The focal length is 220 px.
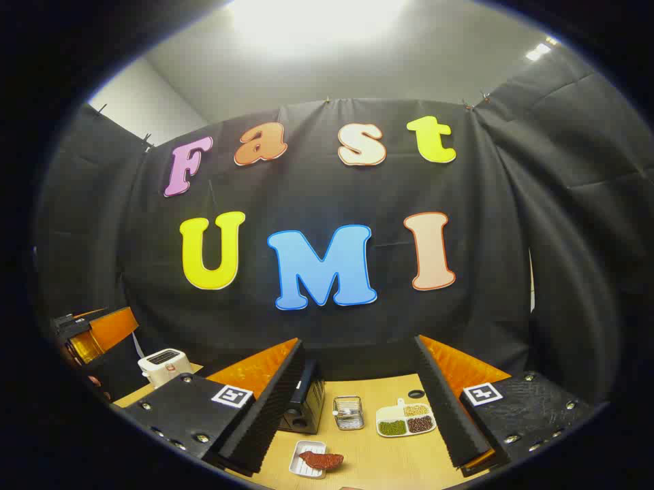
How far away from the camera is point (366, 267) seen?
27.99 inches

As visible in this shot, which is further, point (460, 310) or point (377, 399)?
point (460, 310)

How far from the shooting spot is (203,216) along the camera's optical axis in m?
0.770

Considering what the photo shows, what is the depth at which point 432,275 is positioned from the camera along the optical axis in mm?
675

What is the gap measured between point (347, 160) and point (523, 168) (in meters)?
0.731

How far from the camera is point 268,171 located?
785 millimetres

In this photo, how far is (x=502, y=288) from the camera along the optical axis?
0.586 m

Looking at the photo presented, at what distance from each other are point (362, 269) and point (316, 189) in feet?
1.182

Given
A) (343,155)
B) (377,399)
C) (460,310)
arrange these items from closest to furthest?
(377,399) < (460,310) < (343,155)

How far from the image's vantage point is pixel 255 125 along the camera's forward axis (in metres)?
0.828

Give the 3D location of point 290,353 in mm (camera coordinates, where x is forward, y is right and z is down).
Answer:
(121, -25, 77)

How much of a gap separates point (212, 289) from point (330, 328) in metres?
0.469

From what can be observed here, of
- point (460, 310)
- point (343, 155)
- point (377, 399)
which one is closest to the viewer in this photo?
point (377, 399)

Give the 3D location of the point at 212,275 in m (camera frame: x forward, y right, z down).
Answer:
(0.735, -0.437, 0.124)

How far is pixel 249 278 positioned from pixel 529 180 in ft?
3.762

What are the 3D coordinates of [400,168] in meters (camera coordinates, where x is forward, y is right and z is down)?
(0.751, 0.273, -0.335)

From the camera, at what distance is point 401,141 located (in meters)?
0.769

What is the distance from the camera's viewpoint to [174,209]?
764 mm

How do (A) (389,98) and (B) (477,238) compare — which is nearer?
(B) (477,238)

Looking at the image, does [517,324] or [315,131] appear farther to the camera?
[315,131]

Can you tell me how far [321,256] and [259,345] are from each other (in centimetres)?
44.9

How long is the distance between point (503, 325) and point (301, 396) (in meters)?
0.733

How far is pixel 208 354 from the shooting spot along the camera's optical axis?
0.703 meters
